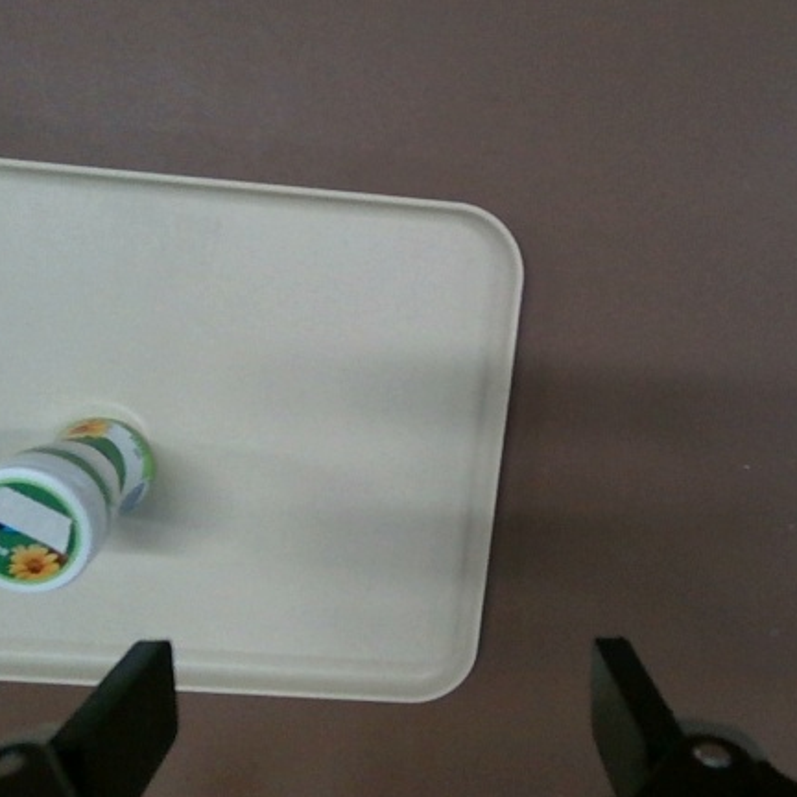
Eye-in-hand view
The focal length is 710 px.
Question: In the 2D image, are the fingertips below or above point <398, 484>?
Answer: below

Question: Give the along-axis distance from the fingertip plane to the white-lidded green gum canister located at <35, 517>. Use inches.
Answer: 4.9 inches

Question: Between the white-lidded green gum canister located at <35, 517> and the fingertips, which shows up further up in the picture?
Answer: the white-lidded green gum canister located at <35, 517>

